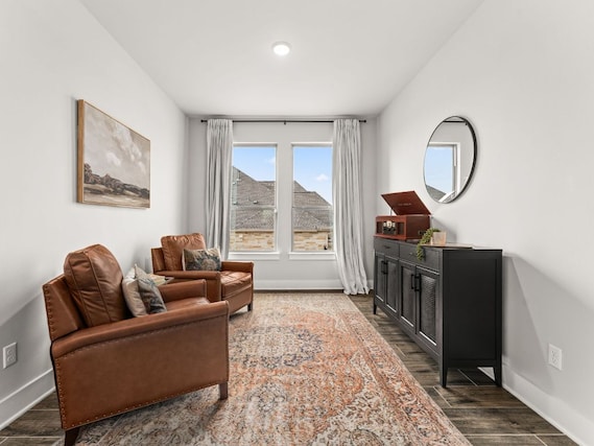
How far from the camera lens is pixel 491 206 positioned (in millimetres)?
2392

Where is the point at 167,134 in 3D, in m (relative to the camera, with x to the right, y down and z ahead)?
(-1.74, -1.19, 4.21)

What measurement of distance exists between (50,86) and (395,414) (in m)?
3.00

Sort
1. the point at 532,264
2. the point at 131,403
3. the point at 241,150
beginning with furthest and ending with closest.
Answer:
the point at 241,150
the point at 532,264
the point at 131,403

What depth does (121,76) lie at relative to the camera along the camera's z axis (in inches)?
118

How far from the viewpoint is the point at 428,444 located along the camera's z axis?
1.63m

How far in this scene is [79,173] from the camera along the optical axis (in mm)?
2337

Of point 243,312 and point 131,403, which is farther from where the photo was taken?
point 243,312

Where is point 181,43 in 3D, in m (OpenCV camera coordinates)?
(-1.08, -1.67, 2.93)

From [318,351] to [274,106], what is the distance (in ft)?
10.9

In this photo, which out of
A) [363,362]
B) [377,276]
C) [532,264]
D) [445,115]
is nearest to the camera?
[532,264]

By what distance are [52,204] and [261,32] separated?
85.0 inches

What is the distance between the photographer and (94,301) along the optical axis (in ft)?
5.53

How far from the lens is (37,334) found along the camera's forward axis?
6.45 ft

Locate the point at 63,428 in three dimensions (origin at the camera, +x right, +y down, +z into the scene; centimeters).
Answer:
(-116, 102, 153)

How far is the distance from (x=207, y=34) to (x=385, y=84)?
2.17 m

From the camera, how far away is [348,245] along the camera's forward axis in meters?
4.97

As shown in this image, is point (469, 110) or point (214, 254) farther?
point (214, 254)

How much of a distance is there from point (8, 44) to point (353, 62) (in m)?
2.80

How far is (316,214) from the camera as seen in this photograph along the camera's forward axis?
17.1 feet

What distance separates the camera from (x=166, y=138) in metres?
4.18

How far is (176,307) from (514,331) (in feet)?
7.69
